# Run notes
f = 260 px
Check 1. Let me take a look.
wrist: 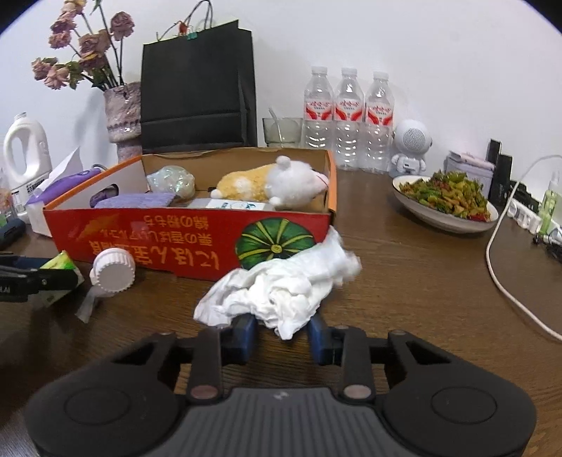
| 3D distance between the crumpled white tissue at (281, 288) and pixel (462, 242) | 281 millimetres |
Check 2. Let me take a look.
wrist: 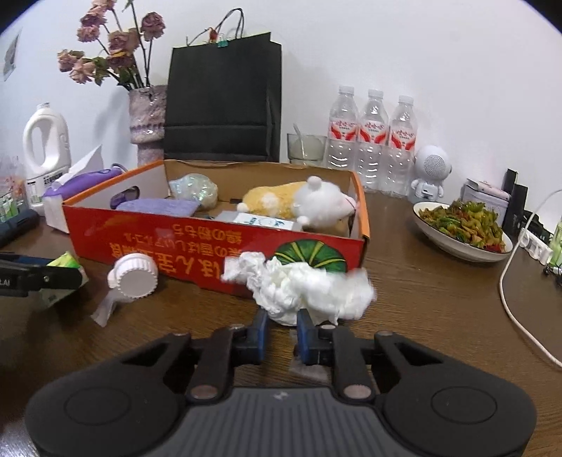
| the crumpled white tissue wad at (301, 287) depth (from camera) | 143 millimetres |
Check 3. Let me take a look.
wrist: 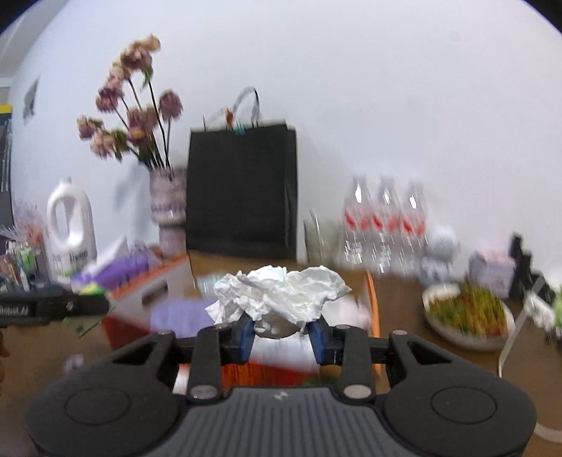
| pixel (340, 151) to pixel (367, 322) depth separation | 277 millimetres |
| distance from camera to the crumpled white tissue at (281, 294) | 126 millimetres |
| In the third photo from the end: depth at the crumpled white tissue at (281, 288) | 139 millimetres |
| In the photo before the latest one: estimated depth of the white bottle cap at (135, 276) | 195 millimetres |
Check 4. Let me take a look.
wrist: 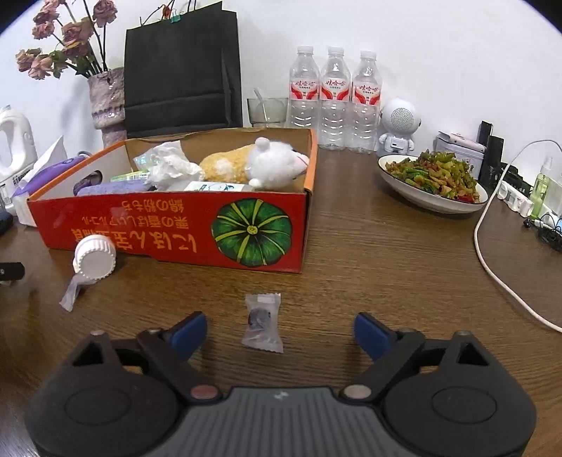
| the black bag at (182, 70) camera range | 402 millimetres |
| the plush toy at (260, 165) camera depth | 249 millimetres |
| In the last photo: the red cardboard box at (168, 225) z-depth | 191 millimetres |
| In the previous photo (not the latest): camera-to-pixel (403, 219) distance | 521 millimetres |
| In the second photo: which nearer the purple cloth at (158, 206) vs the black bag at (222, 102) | the purple cloth |
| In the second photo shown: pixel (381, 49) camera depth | 413 millimetres |
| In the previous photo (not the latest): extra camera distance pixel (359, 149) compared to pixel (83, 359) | 290 millimetres |
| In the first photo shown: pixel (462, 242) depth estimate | 284 millimetres |
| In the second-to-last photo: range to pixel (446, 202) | 518 millimetres |
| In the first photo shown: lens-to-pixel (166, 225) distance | 193 millimetres |
